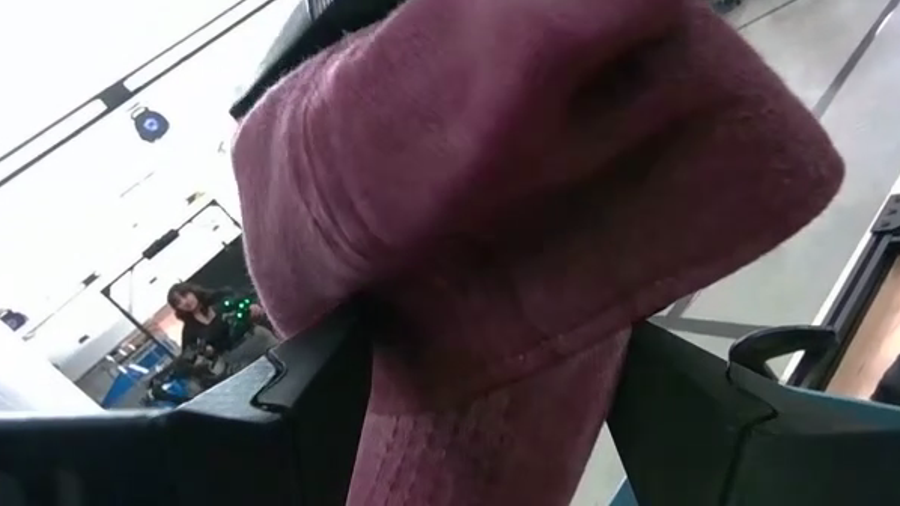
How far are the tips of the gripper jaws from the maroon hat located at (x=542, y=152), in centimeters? 4.7 centimeters
